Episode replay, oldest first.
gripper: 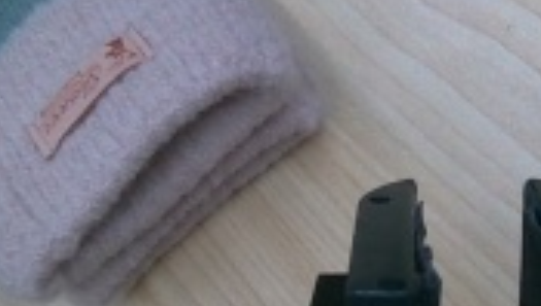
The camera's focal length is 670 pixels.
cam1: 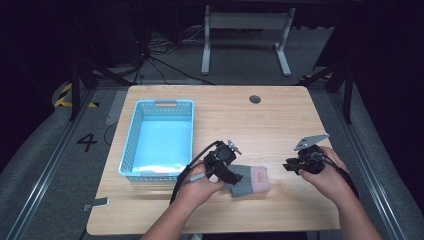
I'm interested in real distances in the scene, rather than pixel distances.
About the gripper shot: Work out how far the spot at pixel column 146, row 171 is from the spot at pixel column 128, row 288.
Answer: about 0.036 m
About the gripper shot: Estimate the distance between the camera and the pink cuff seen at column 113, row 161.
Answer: about 0.143 m
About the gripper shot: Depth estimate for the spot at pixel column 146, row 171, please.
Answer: about 0.155 m
